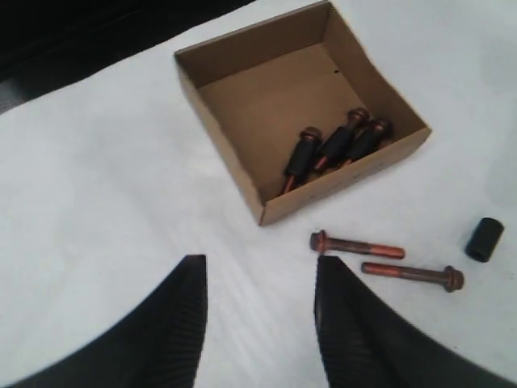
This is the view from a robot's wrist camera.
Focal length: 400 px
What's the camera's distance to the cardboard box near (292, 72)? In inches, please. 14.9
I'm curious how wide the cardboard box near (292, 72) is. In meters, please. 0.150
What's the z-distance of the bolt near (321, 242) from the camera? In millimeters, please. 304
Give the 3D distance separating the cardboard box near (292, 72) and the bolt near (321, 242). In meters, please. 0.168
